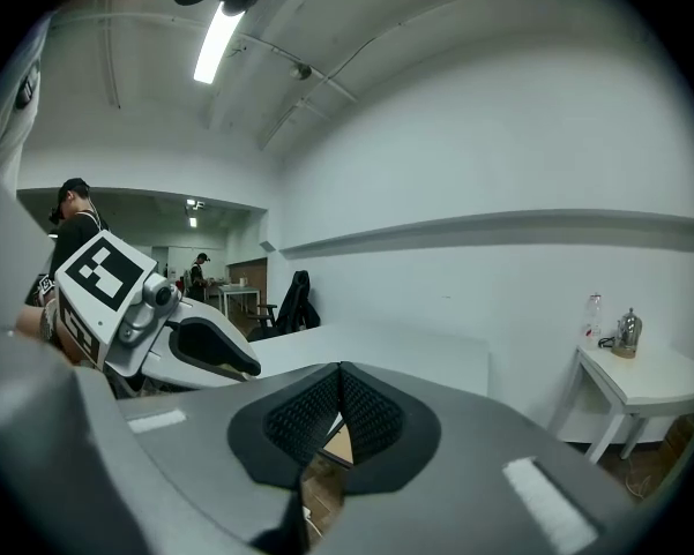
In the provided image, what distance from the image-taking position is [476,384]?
474 millimetres

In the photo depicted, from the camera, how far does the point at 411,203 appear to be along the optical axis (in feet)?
3.668

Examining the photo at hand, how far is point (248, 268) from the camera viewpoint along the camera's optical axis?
4.370 meters

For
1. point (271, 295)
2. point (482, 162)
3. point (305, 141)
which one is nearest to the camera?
point (482, 162)

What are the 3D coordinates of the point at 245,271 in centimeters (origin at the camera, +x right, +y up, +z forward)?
(-294.2, 16.8, 460.1)

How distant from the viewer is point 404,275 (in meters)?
1.320

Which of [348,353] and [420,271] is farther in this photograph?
[420,271]

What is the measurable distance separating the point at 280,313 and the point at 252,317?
0.367m

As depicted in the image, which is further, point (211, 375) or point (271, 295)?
point (271, 295)

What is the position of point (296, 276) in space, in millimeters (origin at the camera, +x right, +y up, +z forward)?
(-541, 12, 1806)

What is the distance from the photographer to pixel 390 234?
1.408 meters

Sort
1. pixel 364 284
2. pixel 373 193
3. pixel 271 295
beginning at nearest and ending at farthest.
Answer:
1. pixel 373 193
2. pixel 364 284
3. pixel 271 295

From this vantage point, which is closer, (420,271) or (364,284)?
(420,271)

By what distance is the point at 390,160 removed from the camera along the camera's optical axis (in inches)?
47.89

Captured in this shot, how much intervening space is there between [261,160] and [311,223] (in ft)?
5.498

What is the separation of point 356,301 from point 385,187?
1052 mm

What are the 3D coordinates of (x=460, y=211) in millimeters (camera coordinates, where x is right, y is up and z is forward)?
(671, 388, 894)

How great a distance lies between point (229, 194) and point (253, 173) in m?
0.540

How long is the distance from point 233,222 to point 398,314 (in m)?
6.575

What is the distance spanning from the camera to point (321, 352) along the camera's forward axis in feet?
2.623

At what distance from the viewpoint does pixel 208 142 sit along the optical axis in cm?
173.7

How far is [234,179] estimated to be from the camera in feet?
6.997

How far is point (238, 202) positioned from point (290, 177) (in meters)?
0.883
